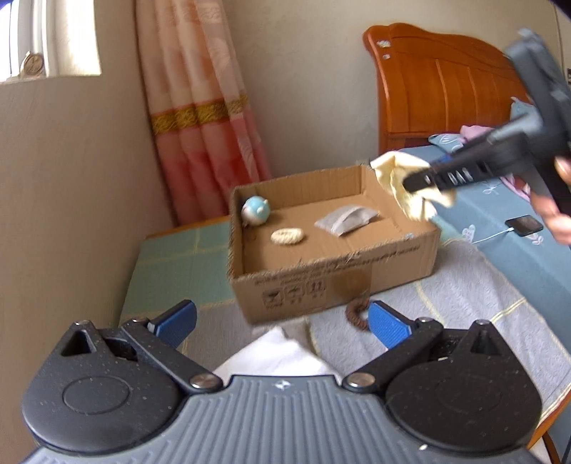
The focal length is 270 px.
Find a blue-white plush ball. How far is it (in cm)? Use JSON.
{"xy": [256, 207], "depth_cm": 43.3}
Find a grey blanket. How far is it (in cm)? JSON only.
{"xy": [464, 290], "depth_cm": 29.3}
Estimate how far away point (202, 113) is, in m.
0.683
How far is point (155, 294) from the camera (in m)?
0.365
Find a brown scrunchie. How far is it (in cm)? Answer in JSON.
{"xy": [359, 305], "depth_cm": 29.5}
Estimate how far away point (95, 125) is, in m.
0.357
